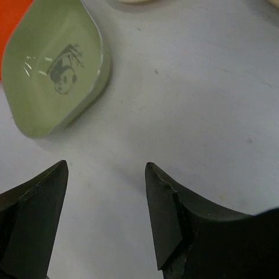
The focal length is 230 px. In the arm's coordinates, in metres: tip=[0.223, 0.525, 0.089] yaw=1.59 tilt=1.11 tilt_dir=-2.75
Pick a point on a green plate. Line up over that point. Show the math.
Green plate: at (55, 64)
Where the gripper would land: (151, 167)
Gap right in the picture ≈ -0.126 m
Gap up in the picture ≈ 0.124 m
Picture right, in the arm's axes = (cos(yaw), sin(yaw)) = (cos(1.59), sin(1.59)) = (-0.019, 1.000)
Picture up, in the arm's axes = (-sin(yaw), cos(yaw)) = (-1.000, -0.019)
Move = gap right · picture right + gap up · picture up = -0.126 · (-0.019, 1.000) + 0.124 · (-1.000, -0.019) = (-0.122, -0.128) m
New position = tip + move = (0.223, 0.525) + (-0.122, -0.128) = (0.101, 0.397) m
Length of the move = √((-0.122)² + (-0.128)²) = 0.177 m
Lined up before moving (within 0.02 m)? 0.177 ≥ 0.02, so no
